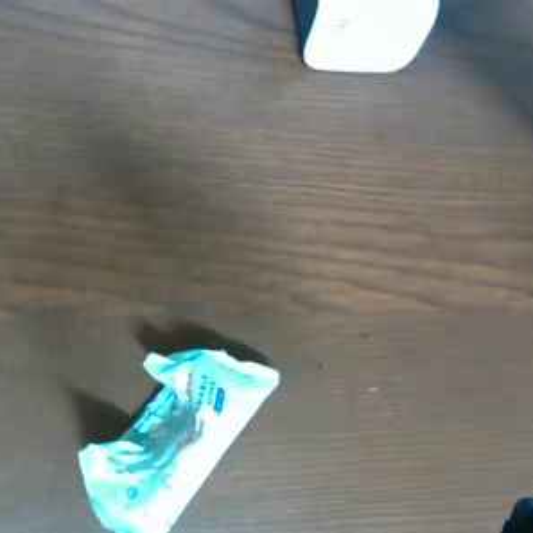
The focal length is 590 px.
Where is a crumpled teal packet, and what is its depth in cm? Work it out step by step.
Position in the image: (178, 445)
Edges: (103, 527), (225, 352)
Apparent size = √((225 − 103)² + (527 − 352)²) = 213 px
Actual size ≈ 11.0 cm
Distance = focal length × actual size / apparent size = 590 × 11.0 / 213 = 30.5 cm
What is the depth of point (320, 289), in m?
0.385
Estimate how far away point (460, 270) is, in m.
0.413
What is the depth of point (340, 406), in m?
0.366
